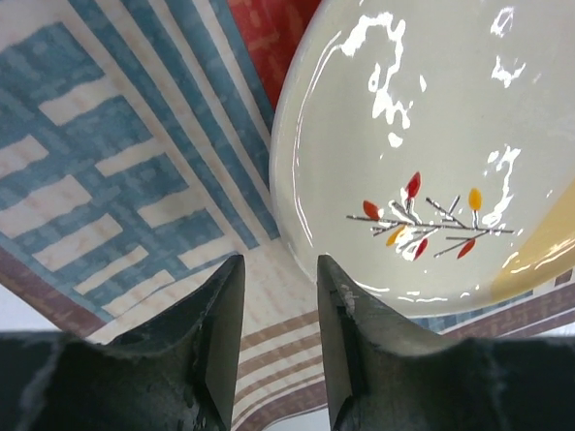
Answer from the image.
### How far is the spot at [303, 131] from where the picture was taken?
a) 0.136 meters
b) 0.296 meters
a)

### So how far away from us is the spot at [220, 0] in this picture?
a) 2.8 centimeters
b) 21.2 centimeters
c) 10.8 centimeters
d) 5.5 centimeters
c)

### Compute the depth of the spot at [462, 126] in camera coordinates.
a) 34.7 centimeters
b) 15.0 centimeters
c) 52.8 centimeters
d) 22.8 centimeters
b)

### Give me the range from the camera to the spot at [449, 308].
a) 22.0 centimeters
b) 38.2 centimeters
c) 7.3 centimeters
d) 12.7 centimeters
a)

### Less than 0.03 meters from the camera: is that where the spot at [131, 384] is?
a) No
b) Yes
a)

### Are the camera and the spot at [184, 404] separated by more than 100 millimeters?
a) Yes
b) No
b)

